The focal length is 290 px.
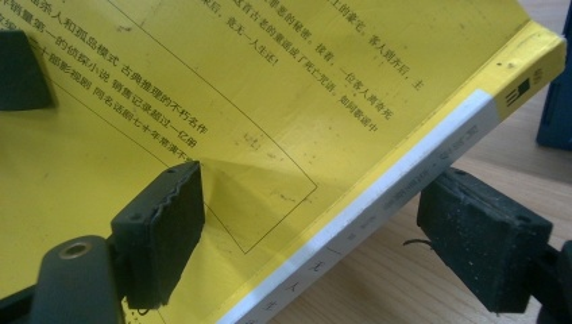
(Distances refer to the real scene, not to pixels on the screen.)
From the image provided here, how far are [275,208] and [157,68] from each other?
5.9 cm

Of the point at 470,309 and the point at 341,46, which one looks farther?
the point at 470,309

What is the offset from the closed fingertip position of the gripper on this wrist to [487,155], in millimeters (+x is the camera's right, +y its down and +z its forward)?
(113, -10, 62)

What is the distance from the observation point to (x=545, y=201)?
0.144m

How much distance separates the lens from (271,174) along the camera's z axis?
9.0 cm

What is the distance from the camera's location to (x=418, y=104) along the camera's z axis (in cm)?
9.2

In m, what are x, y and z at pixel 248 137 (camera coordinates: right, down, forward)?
(-0.012, -0.008, 0.096)

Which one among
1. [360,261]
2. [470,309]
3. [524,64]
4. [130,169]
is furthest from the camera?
[360,261]

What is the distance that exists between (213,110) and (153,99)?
2.0cm

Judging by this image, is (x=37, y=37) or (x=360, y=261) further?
(x=360, y=261)

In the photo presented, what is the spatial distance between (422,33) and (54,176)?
0.439 ft

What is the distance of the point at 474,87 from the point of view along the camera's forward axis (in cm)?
8.6

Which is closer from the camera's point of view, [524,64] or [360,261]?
[524,64]

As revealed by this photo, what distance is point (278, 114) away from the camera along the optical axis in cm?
9.5

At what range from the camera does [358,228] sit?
3.21 inches

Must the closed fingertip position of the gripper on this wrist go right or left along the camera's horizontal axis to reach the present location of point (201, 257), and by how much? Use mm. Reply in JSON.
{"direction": "left", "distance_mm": 36}

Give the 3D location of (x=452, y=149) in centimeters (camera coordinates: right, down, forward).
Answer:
(4.3, -0.3, 7.6)

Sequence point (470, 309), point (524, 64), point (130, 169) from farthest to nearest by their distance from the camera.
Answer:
point (470, 309), point (130, 169), point (524, 64)

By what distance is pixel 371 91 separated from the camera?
93 mm

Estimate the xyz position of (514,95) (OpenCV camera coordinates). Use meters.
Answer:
(0.064, -0.019, 0.082)

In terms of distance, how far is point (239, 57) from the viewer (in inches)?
3.62

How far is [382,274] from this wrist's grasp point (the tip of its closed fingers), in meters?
0.072

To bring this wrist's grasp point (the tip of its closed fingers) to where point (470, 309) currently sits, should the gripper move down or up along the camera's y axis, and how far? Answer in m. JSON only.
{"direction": "down", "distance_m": 0.056}

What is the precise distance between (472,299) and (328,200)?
0.089m

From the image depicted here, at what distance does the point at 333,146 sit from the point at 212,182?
0.041 m

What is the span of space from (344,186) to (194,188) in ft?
0.143

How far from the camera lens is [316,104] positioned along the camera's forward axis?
3.70 inches
